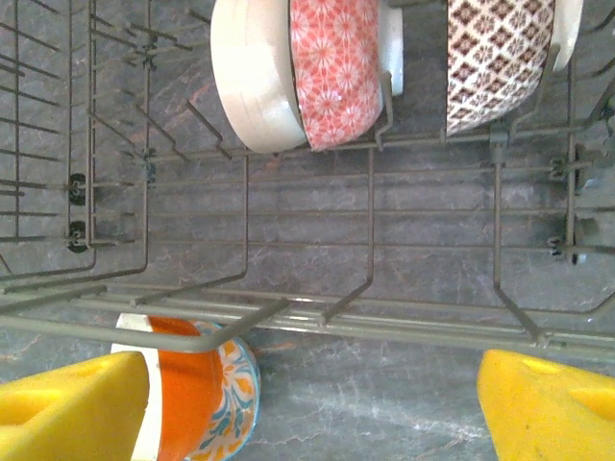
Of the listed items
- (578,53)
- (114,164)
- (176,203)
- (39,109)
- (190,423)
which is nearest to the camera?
(190,423)

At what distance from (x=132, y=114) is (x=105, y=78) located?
0.06m

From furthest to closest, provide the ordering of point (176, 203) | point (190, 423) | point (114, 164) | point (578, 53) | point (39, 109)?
point (39, 109) → point (114, 164) → point (176, 203) → point (578, 53) → point (190, 423)

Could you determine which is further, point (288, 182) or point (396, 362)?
point (288, 182)

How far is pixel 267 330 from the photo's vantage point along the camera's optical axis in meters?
0.35

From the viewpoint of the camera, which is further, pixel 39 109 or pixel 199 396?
pixel 39 109

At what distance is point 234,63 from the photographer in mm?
215

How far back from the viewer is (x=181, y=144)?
38.7 centimetres

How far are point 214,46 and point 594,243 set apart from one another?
0.27m

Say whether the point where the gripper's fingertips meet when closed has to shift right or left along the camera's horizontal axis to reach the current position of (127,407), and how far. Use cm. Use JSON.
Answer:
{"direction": "left", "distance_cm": 4.2}

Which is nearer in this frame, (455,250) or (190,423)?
(190,423)

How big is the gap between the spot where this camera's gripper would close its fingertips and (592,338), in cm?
12.9

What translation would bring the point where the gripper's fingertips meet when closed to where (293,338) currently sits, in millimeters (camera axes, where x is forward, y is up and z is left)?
(250, -66, 17)

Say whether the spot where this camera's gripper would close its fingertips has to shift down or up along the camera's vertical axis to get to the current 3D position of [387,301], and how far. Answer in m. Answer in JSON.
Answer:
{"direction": "down", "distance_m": 0.026}

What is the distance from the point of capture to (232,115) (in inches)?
9.07

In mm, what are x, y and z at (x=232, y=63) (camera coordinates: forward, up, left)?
(216, 94, 46)

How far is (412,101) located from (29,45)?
0.48 metres

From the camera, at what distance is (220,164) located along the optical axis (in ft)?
1.22

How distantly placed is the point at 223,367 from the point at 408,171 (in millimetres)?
211

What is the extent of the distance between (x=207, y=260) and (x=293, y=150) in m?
0.14

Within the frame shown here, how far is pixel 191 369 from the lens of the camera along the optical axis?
0.24m

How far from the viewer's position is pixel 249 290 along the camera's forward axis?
35.8 cm

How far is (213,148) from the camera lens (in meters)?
0.37

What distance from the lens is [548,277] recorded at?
277 millimetres

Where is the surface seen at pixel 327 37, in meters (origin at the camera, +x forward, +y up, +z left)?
(0.188, 0.095, -0.008)

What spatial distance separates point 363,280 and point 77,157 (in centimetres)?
36.0

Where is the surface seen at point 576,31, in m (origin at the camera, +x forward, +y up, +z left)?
(0.176, 0.093, -0.125)
